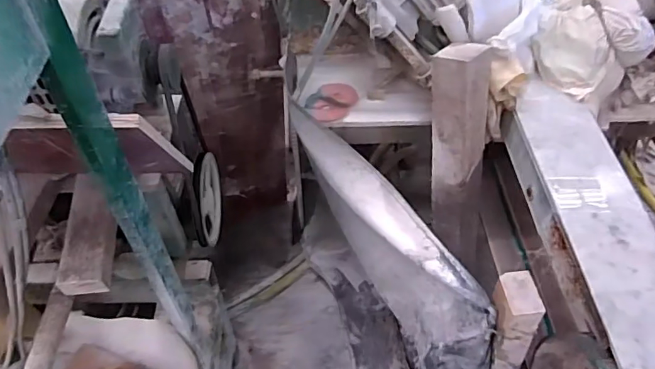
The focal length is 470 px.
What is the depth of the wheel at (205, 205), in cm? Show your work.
Edge pixels: (203, 152), (211, 248)
True size ≈ 21.9 cm
Size in pixels = √((211 − 203)² + (248 − 152)²) = 96 px
Distance = focal length × true size ÷ size in pixels = 470 × 21.9 ÷ 96 = 107.2 cm
